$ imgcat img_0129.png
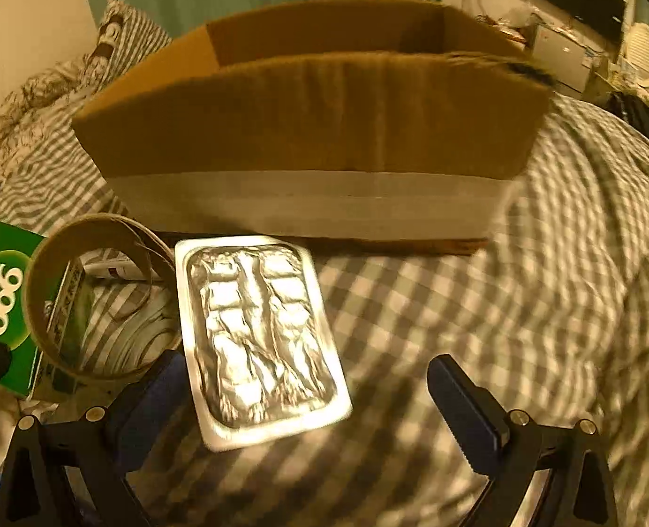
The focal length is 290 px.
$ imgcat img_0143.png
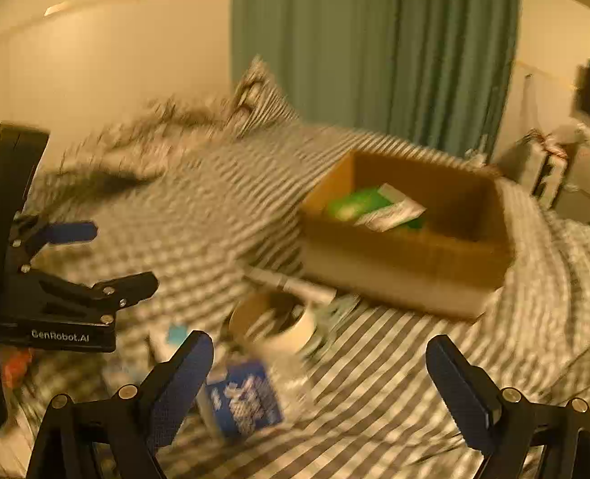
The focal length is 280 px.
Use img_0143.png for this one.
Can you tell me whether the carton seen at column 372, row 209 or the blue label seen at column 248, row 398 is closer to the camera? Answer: In the depth comparison of the carton seen at column 372, row 209 and the blue label seen at column 248, row 398, the closer one is the blue label.
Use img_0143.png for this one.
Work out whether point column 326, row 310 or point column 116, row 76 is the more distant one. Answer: Between point column 326, row 310 and point column 116, row 76, the object deeper in the scene is point column 116, row 76.
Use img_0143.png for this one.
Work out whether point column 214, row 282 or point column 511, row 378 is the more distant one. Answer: Of the pair point column 214, row 282 and point column 511, row 378, the one farther out is point column 214, row 282.
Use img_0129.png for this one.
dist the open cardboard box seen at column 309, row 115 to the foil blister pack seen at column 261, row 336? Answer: The segment joining the open cardboard box seen at column 309, row 115 and the foil blister pack seen at column 261, row 336 has a length of 89 mm.
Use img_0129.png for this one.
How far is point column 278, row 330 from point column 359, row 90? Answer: Point column 278, row 330 and point column 359, row 90 sit about 100 mm from each other.
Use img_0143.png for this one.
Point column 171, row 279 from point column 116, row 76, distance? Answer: Straight-line distance, point column 171, row 279 to point column 116, row 76: 612 mm.
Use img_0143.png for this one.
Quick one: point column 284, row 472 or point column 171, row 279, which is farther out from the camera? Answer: Comparing how far point column 171, row 279 and point column 284, row 472 are from the camera, the farther is point column 171, row 279.
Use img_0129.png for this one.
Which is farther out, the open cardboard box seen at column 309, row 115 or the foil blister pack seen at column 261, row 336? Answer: Ranking the open cardboard box seen at column 309, row 115 and the foil blister pack seen at column 261, row 336 by depth, the farther comes out as the foil blister pack.
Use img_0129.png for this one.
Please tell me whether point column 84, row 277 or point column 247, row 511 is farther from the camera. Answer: From the camera's viewpoint, the farther of point column 84, row 277 and point column 247, row 511 is point column 84, row 277.
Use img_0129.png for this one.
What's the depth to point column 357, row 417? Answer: Measured from the camera, point column 357, row 417 is 115 mm away.
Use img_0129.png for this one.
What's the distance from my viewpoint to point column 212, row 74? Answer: Point column 212, row 74 lies at roughly 75 mm from the camera.
